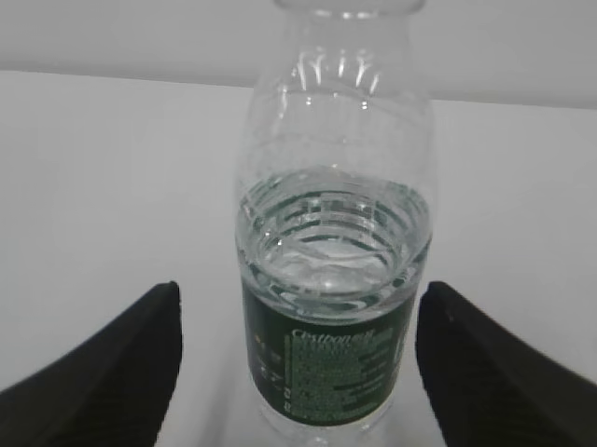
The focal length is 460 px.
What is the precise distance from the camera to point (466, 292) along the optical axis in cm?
23.7

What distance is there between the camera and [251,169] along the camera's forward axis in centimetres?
32.8

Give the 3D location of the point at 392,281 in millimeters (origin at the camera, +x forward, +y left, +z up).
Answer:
(127, -25, -21)

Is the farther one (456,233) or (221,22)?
(221,22)

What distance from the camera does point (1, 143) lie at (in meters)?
0.35

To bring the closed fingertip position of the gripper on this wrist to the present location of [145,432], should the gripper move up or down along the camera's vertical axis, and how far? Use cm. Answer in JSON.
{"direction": "down", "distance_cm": 2.1}

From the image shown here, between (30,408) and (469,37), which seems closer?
(30,408)

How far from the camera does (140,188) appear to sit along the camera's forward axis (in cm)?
30.8

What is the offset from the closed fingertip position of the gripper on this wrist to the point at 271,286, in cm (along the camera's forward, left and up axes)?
(0.3, 0.7, 0.4)

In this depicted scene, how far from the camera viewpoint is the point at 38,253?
10.15 inches

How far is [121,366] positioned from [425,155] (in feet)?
0.98

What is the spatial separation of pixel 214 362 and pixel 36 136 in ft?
0.86

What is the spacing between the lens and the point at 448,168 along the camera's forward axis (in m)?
0.33

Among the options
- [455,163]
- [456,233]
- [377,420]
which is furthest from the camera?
[455,163]

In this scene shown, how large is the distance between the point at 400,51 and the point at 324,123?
105 millimetres

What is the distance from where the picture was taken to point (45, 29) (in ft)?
1.47

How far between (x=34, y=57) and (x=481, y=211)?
45.1 centimetres

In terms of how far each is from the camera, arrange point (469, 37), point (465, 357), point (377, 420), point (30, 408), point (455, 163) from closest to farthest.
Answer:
1. point (30, 408)
2. point (465, 357)
3. point (377, 420)
4. point (455, 163)
5. point (469, 37)

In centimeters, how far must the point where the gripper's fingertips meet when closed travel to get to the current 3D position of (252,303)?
2.0

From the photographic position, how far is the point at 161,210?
289 millimetres

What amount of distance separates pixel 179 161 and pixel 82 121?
0.361 feet

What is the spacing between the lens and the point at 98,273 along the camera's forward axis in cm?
24.7

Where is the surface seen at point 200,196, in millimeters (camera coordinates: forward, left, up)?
(301, 66, 6)

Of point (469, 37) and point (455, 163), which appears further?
point (469, 37)

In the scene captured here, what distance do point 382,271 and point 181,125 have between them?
29.4 centimetres

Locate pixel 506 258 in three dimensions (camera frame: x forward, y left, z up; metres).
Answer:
(0.258, -0.115, -0.029)

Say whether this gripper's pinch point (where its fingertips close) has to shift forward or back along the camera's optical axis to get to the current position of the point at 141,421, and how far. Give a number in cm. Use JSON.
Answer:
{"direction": "back", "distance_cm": 2.8}
